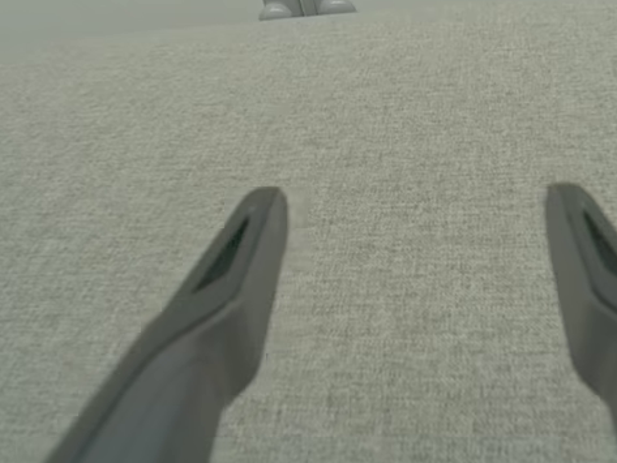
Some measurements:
Estimate the distance from the camera to the spot at pixel <172, 236>.
[A] 21.9 centimetres
[B] 43.3 centimetres
[C] 30.8 centimetres
[D] 60.9 centimetres
A
is the spot at pixel <405, 352> further away than 9 centimetres from cam
[A] No
[B] Yes
B
The spot at pixel <179, 364> — depth?
[A] 3.8 centimetres
[B] 7.8 centimetres
[C] 1.9 centimetres
[D] 0.9 centimetres
B
Depth order question: does the spot at pixel <136, 294> come after the spot at pixel <208, 124> going away from the camera?
[A] No
[B] Yes
A
From this vantage point, how far off is the spot at pixel <474, 178>?
[A] 20.6 centimetres
[B] 7.6 centimetres
[C] 33.9 centimetres
[D] 12.5 centimetres
A
please estimate depth for the spot at pixel <519, 148>
[A] 12.6 centimetres
[B] 35.7 centimetres
[C] 21.2 centimetres
C
